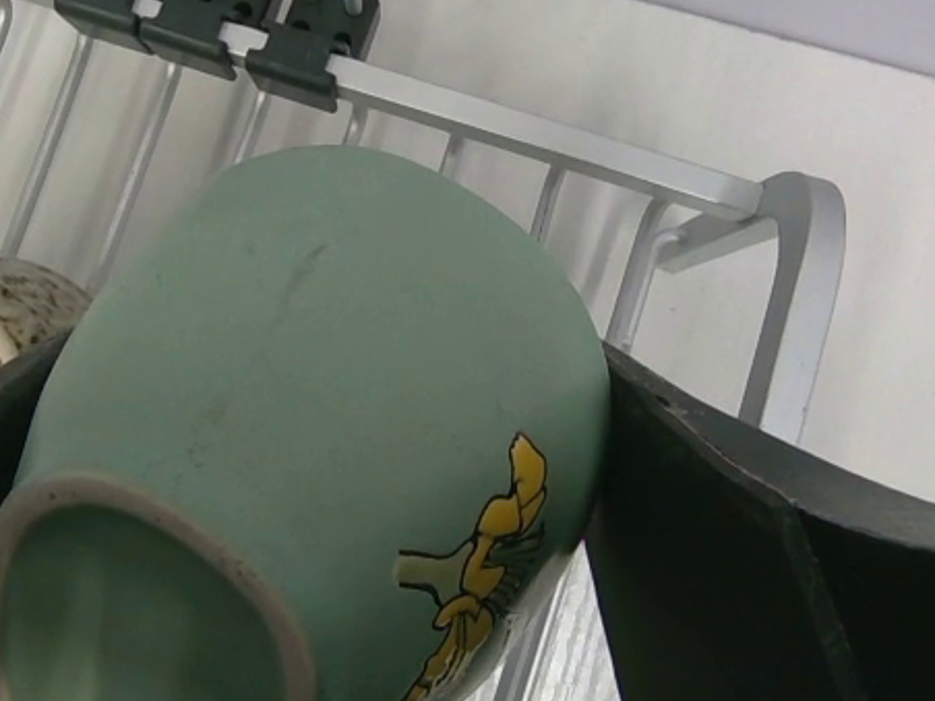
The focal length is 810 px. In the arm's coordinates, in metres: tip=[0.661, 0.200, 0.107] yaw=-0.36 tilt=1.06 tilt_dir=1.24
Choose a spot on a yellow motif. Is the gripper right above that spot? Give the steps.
Yellow motif: at (470, 584)
Spot straight below the gripper: (329, 350)
Gap right in the image ~ 0.019 m
Gap up in the image ~ -0.028 m
Image right, in the arm's axes = (cos(yaw), sin(yaw)) = (cos(-0.36), sin(-0.36)) = (0.936, -0.352)
Image up, in the arm's axes = (-sin(yaw), cos(yaw)) = (0.352, 0.936)
Move = gap right * image right + gap up * image up = 0.019 * (0.936, -0.352) + (-0.028) * (0.352, 0.936) = (0.008, -0.033) m
New position = tip + move = (0.661, 0.200) + (0.008, -0.033) = (0.669, 0.167) m
Distance to move = sqrt(0.008**2 + (-0.033)**2) = 0.034 m
Lined up (within 0.02 m)? 0.034 >= 0.02, so no
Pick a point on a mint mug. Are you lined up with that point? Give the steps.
Mint mug: at (305, 476)
Spot straight below the gripper: (329, 350)
Gap right in the image ~ 0.002 m
Gap up in the image ~ -0.016 m
Image right, in the arm's axes = (cos(yaw), sin(yaw)) = (cos(-0.36), sin(-0.36)) = (0.936, -0.352)
Image up, in the arm's axes = (-sin(yaw), cos(yaw)) = (0.352, 0.936)
Move = gap right * image right + gap up * image up = 0.002 * (0.936, -0.352) + (-0.016) * (0.352, 0.936) = (-0.004, -0.016) m
New position = tip + move = (0.661, 0.200) + (-0.004, -0.016) = (0.657, 0.184) m
Distance to move = sqrt((-0.004)**2 + (-0.016)**2) = 0.016 m
Lined up (within 0.02 m)? 0.016 < 0.02, so yes
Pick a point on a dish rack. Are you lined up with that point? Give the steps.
Dish rack: at (553, 677)
Spot straight below the gripper: (329, 350)
Gap right in the image ~ 0.055 m
Gap up in the image ~ -0.083 m
Image right, in the arm's axes = (cos(yaw), sin(yaw)) = (cos(-0.36), sin(-0.36)) = (0.936, -0.352)
Image up, in the arm's axes = (-sin(yaw), cos(yaw)) = (0.352, 0.936)
Move = gap right * image right + gap up * image up = 0.055 * (0.936, -0.352) + (-0.083) * (0.352, 0.936) = (0.022, -0.097) m
New position = tip + move = (0.661, 0.200) + (0.022, -0.097) = (0.683, 0.103) m
Distance to move = sqrt(0.022**2 + (-0.097)**2) = 0.099 m
Lined up (within 0.02 m)? 0.099 >= 0.02, so no
